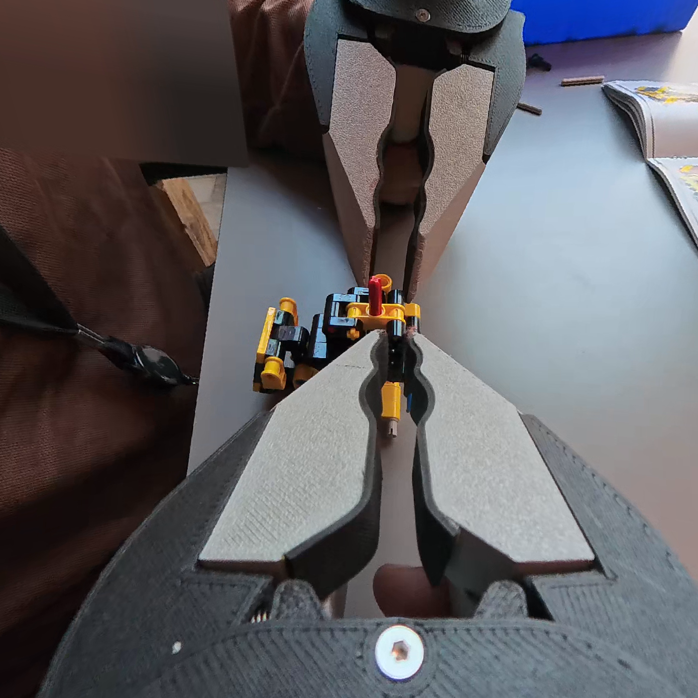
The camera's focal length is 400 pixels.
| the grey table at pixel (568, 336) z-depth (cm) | 20 |
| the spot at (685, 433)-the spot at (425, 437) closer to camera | spot at (425, 437) |
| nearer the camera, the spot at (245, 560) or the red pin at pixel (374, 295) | spot at (245, 560) |
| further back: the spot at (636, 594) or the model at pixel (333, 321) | model at pixel (333, 321) |
